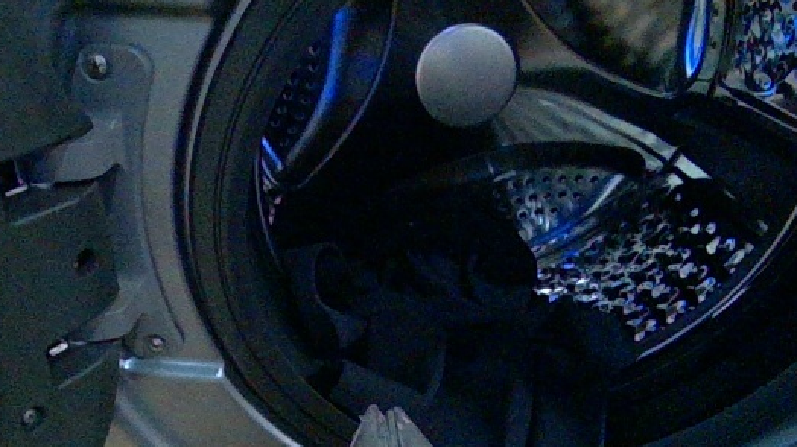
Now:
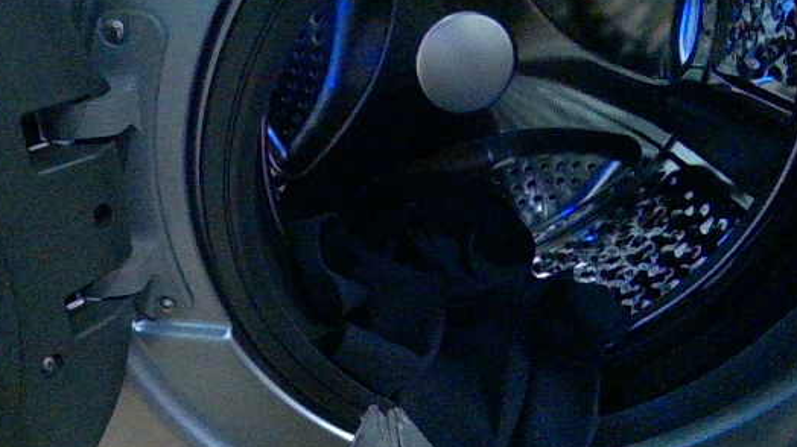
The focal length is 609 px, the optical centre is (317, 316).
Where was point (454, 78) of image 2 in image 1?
[454, 91]
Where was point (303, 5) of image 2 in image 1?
[300, 34]
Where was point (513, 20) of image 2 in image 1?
[514, 31]
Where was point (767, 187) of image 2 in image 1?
[782, 215]
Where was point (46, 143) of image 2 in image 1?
[24, 187]
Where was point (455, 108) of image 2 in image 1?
[456, 122]
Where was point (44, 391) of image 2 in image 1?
[25, 445]
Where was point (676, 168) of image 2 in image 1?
[680, 182]
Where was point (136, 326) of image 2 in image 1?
[124, 364]
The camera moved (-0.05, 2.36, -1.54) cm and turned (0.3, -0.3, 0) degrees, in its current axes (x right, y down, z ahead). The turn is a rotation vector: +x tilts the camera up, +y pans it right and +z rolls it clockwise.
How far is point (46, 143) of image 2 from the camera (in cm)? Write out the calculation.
In image 1: (24, 187)
Lens distortion: small
With the camera's turn undone = (24, 187) rotated by (-0.3, 0.3, 0) degrees = (28, 191)
Shift in y = 191 - 143 = 48 px
Pixels from centre = 191 - 316 = -125 px
Depth = (focal length * move down - pixels from centre * move ahead) / shift = (609 * 2.36 - (-125) * (-1.54)) / 48 = (1437.24 - 192.5) / 48 = 1244.74 / 48 = 25.9 cm
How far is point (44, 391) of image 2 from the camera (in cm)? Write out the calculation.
In image 1: (25, 445)
Lens distortion: small
With the camera's turn undone = (25, 445) rotated by (-0.3, 0.3, 0) degrees = (29, 448)
Shift in y = 448 - 391 = 57 px
Pixels from centre = 448 - 316 = 132 px
Depth = (focal length * move down - pixels from centre * move ahead) / shift = (609 * 2.36 - 132 * (-1.54)) / 57 = (1437.24 - (-203.28)) / 57 = 1640.52 / 57 = 28.8 cm
